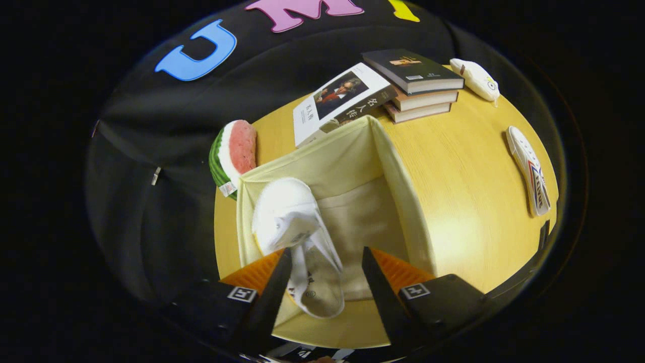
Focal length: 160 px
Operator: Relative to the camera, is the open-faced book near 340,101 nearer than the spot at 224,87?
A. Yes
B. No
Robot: A
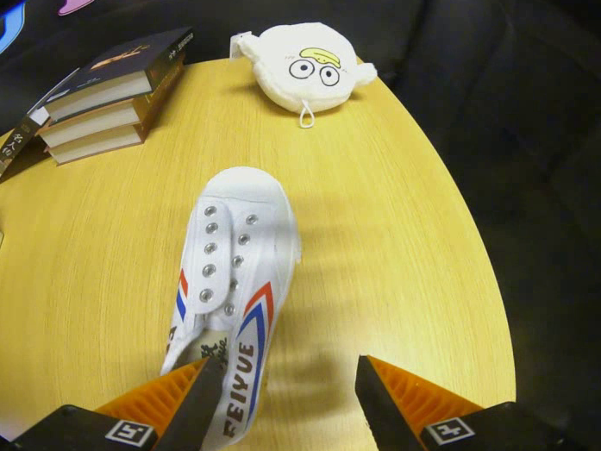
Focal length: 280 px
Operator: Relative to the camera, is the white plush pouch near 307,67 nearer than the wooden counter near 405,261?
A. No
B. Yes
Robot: A
